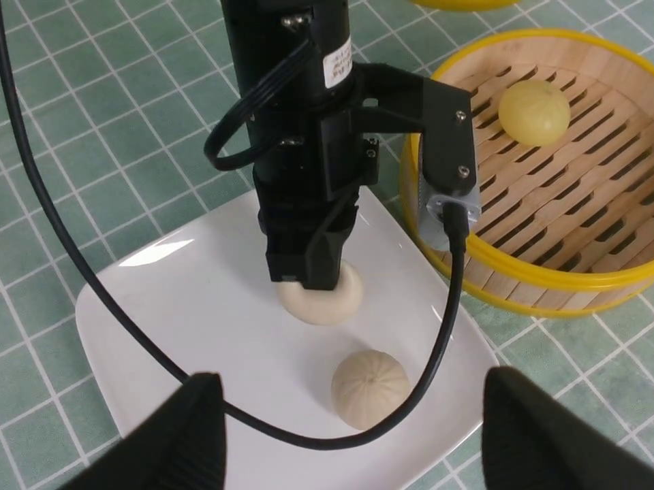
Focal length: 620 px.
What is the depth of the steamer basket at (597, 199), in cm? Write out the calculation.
True size ≈ 23.2 cm
Edge pixels: (562, 30), (603, 308)
Apparent size = √((603 - 562)² + (308 - 30)²) = 281 px
Depth = focal length · true size / apparent size = 620 · 23.2 / 281 = 51.2 cm
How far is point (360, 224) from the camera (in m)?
0.493
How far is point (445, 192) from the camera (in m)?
0.277
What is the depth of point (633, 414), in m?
0.438
